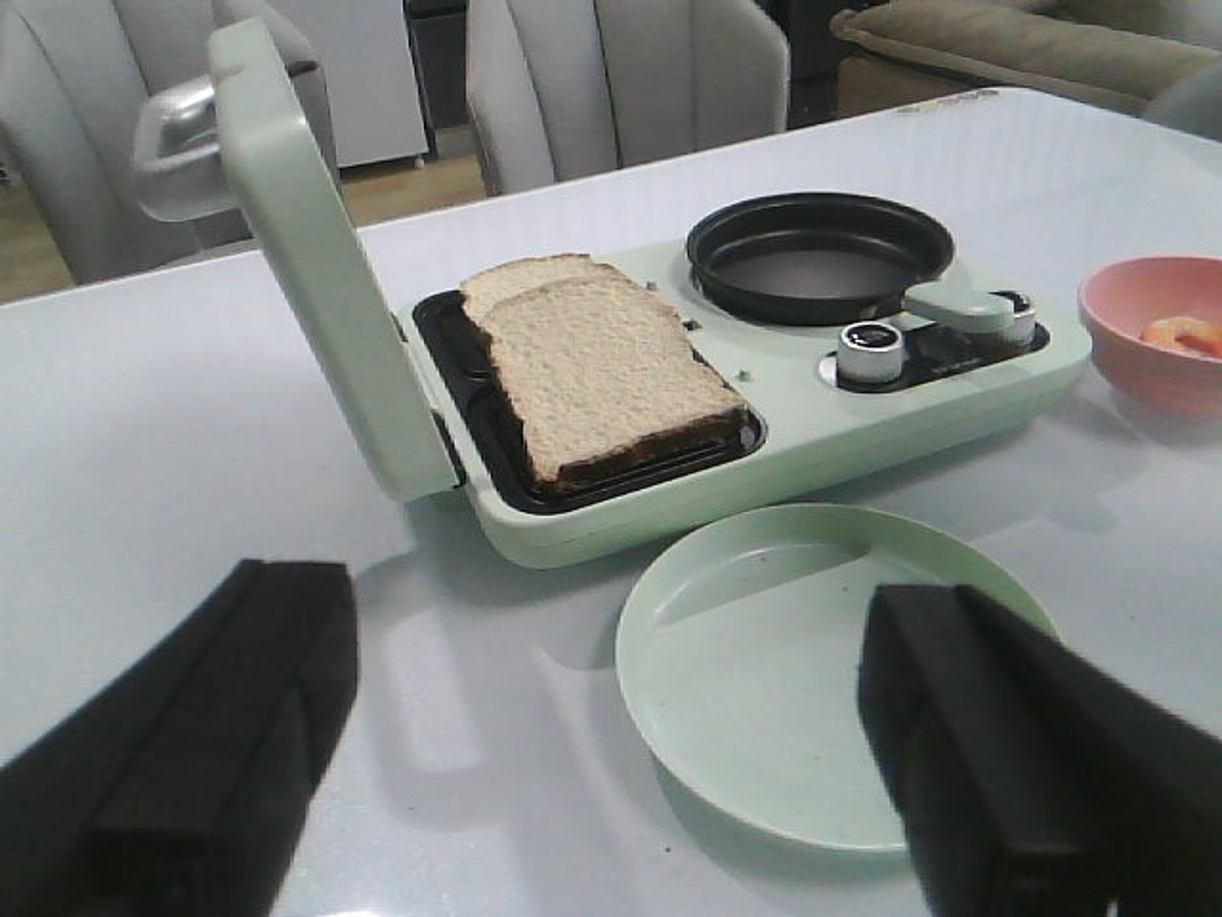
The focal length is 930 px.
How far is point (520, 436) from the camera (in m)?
0.456
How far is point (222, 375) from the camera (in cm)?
66.4
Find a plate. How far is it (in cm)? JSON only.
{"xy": [739, 631], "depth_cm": 42.1}
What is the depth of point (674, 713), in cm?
38.7
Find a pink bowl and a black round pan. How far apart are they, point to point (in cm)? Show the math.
Pink bowl: at (1131, 295), depth ≈ 58.2 cm
Black round pan: at (812, 256), depth ≈ 63.2 cm
Offset in the image plane ≈ 18.8 cm
Depth offset = 63.2 − 58.2 = 5.0 cm
Total distance = √(offset in the image plane² + depth offset²) = √(18.8² + 5.0²) = 19.5 cm
